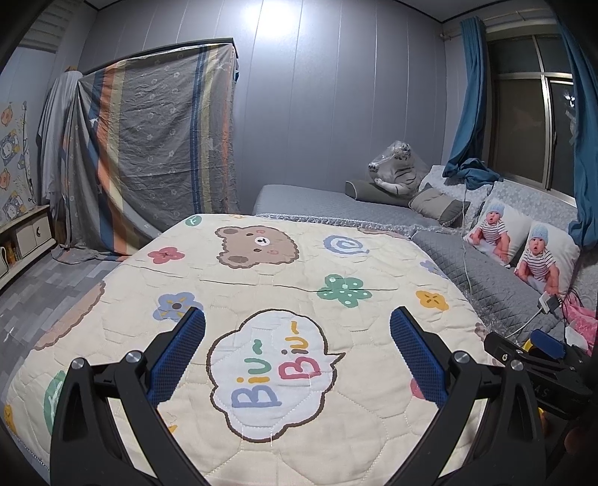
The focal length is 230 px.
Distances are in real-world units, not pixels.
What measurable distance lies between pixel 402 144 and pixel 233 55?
159.2 cm

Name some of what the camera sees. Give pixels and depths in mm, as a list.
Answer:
- striped sheet (157, 150): 1313 mm
- plush tiger (396, 173): 1953 mm
- quilted bed cover (299, 284): 400 mm

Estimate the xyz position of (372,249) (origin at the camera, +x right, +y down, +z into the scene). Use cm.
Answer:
(18.5, 1.7, 55.9)

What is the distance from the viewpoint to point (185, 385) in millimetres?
183

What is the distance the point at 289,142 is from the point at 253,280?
183.3cm

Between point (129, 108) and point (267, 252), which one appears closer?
point (267, 252)

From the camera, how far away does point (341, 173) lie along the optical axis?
6.960ft

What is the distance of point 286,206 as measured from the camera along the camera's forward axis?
1.384m

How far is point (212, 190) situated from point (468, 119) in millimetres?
2225

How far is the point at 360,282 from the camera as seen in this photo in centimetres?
42.1

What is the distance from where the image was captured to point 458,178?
1.574 m

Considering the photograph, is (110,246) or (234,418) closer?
(234,418)

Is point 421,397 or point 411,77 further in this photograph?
point 411,77

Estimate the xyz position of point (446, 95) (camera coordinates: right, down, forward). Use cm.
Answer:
(173.6, -173.5, 187.8)

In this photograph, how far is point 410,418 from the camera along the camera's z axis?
0.161m

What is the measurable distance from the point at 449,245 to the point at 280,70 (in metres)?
1.965

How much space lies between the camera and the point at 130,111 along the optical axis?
1145mm

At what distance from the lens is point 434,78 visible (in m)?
1.788
